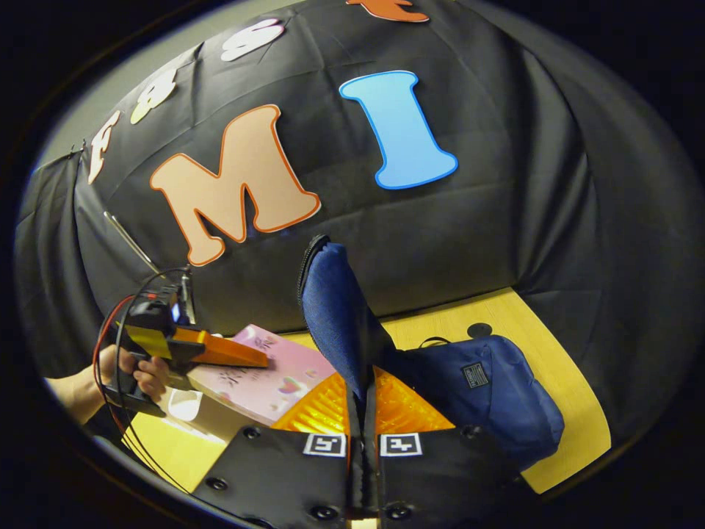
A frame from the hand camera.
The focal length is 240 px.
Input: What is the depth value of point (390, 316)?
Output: 58.7 centimetres
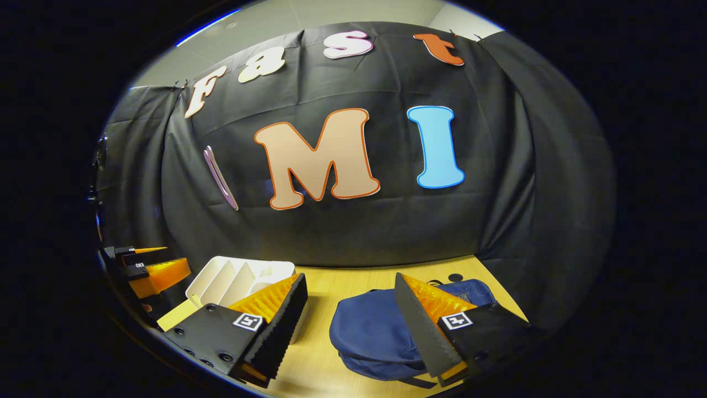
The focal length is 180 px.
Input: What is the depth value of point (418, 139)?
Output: 46.0 centimetres
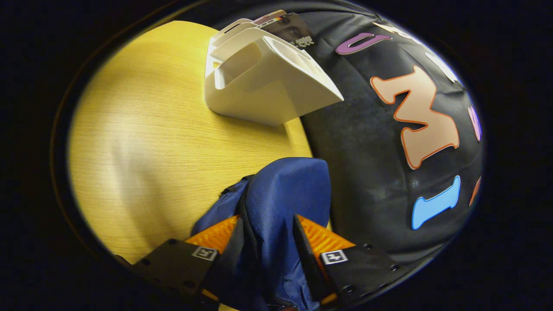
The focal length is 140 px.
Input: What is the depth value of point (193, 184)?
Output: 13.3 centimetres
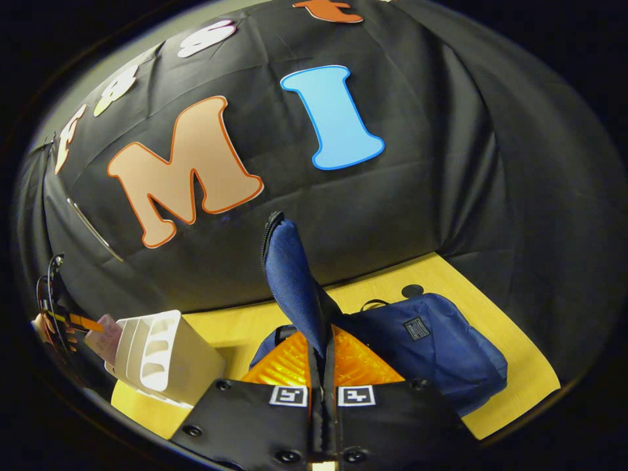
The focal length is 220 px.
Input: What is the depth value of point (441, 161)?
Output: 43.9 centimetres
